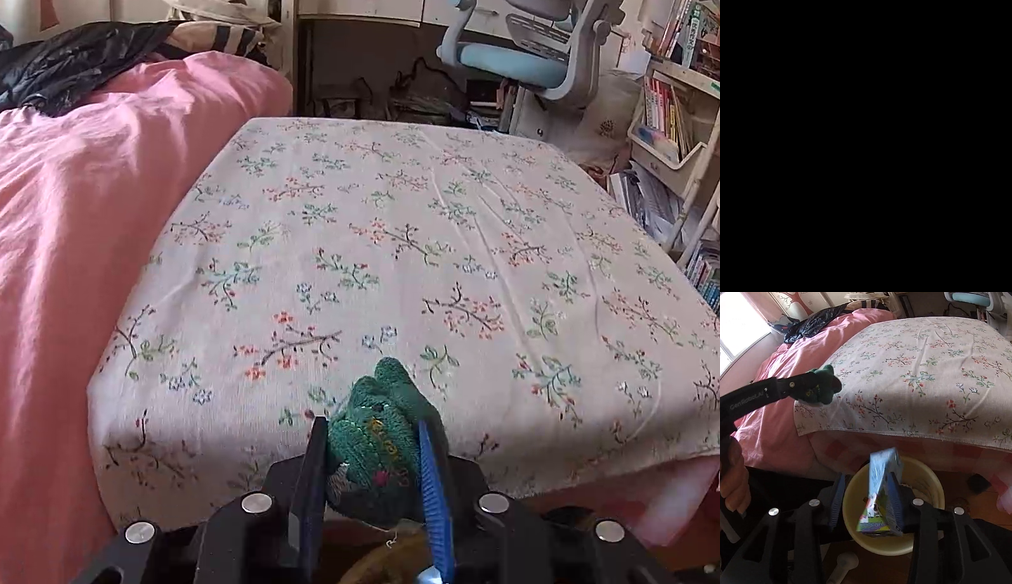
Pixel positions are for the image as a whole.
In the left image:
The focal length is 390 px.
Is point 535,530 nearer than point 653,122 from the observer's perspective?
Yes

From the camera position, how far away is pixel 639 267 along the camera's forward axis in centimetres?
31.4

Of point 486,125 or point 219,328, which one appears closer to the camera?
point 219,328

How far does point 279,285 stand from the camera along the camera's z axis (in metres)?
0.252

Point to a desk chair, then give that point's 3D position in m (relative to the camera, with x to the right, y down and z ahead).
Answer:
[550,40], at (0.466, -0.649, 0.746)

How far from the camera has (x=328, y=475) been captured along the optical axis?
10.3 cm

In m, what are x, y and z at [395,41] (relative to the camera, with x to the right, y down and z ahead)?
(0.154, -1.173, 1.544)

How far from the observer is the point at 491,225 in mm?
342

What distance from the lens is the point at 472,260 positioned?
0.968 ft

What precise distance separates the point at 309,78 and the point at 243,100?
1047mm

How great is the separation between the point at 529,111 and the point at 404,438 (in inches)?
58.75

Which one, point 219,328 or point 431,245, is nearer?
point 219,328

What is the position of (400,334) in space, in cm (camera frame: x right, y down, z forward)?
(2.4, 2.4, 22.6)

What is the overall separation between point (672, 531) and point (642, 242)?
1.127ft

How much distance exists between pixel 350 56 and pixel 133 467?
186.5cm

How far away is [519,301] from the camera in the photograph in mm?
260

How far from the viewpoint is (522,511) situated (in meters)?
0.069

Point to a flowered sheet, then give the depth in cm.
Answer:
[404,249], 29.7 cm

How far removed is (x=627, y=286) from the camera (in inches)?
11.31
